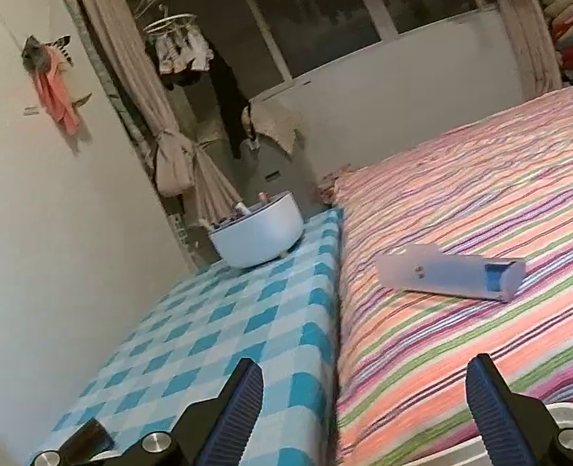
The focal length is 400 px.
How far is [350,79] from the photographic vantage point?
2.650m

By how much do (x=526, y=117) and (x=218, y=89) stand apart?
1.510 m

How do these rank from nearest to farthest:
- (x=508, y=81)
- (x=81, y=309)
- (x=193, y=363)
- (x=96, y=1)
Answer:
(x=193, y=363) < (x=81, y=309) < (x=96, y=1) < (x=508, y=81)

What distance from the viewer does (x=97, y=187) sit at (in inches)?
56.20

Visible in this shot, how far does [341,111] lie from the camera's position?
2705 millimetres

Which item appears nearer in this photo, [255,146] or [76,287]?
[76,287]

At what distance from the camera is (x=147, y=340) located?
833mm

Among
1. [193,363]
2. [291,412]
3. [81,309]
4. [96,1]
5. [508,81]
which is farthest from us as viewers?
[508,81]

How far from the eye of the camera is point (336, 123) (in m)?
2.729

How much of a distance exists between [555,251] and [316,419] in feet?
0.958

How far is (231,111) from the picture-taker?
80.21 inches

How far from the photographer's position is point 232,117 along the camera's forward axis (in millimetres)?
2043

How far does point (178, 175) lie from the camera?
1.847 m

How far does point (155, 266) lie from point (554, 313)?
1533 millimetres

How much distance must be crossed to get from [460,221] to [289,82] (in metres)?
2.402

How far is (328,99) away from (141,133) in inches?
54.79

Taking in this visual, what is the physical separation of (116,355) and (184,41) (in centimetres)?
162.4

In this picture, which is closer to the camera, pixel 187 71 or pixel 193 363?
pixel 193 363

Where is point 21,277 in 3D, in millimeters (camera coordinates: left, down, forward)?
(738, 103, 921)

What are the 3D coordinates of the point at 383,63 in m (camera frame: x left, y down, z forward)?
(-0.640, -1.209, 2.596)

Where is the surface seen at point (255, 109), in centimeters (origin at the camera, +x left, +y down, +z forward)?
(18.7, -68.2, 216.1)

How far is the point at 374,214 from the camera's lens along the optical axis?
0.857 metres

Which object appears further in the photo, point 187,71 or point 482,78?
point 482,78
